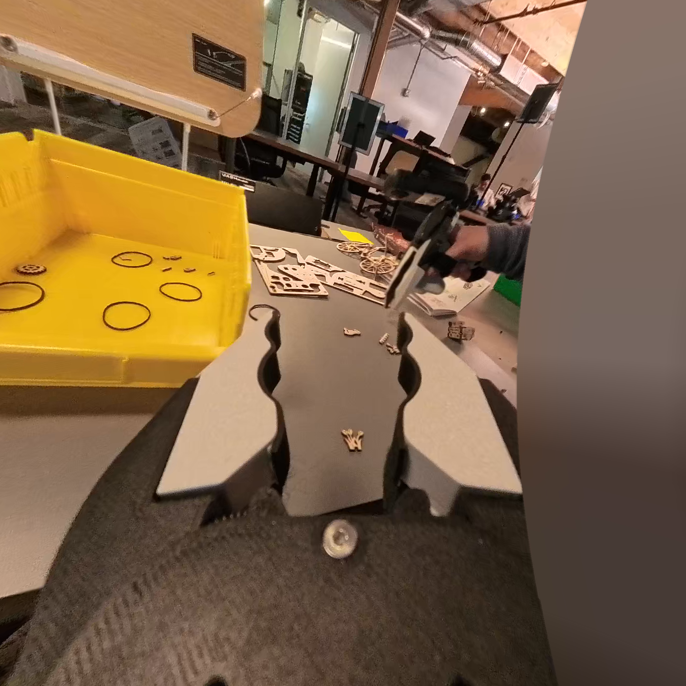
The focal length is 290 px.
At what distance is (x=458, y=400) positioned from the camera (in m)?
0.084

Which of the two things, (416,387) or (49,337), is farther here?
(49,337)

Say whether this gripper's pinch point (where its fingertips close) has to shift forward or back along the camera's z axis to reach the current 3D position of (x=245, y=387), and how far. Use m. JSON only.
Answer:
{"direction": "back", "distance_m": 0.065}

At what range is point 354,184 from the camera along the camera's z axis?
2543mm

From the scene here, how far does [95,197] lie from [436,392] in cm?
46.0

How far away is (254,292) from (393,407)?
0.234 metres

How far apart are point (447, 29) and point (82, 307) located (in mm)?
7150

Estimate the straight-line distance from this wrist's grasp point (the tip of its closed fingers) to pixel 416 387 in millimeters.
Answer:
70

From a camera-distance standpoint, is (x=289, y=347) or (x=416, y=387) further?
(x=289, y=347)

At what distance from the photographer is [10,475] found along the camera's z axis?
0.154 meters

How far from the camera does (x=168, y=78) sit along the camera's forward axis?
14.73 inches

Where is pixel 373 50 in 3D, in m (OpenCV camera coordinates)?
(0.435, -4.216, 4.150)

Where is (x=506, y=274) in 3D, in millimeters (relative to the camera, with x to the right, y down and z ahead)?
(237, -99, 417)

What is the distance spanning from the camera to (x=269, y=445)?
0.231ft

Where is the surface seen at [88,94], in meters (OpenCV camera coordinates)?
(-4.171, -4.071, 4.715)

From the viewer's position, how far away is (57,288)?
27.1cm

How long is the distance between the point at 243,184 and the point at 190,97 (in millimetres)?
281

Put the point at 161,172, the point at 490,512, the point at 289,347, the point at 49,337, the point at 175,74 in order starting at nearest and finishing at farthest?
1. the point at 490,512
2. the point at 49,337
3. the point at 289,347
4. the point at 161,172
5. the point at 175,74

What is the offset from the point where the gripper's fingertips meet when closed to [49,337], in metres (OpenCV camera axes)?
(-0.174, 0.012, 0.018)

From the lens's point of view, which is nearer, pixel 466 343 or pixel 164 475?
pixel 164 475

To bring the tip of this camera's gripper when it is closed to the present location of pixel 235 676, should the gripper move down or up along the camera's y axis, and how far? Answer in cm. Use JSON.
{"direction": "down", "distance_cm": 5.8}

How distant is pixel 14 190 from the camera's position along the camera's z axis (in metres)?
0.270

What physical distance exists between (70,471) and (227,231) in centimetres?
33.6

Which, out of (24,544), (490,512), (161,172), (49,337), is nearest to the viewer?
(490,512)

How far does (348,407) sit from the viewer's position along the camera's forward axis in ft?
0.900

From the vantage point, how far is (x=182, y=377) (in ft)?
0.658

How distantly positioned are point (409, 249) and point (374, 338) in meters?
0.161
